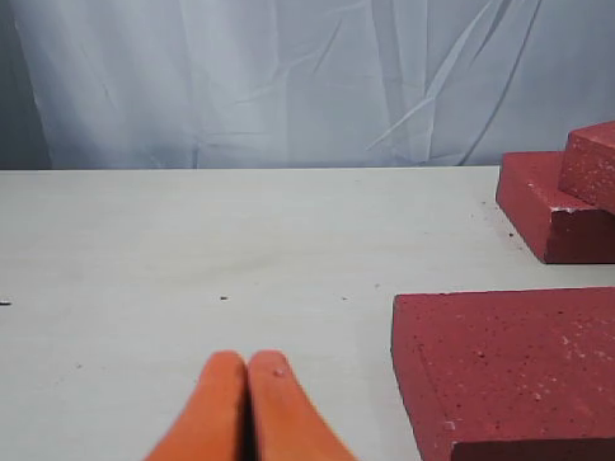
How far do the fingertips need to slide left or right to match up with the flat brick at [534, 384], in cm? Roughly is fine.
Probably 14 cm to the right.
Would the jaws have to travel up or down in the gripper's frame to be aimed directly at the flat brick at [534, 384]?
It's down in the gripper's frame.
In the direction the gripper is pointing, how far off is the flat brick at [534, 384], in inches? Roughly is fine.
Approximately 7 in.
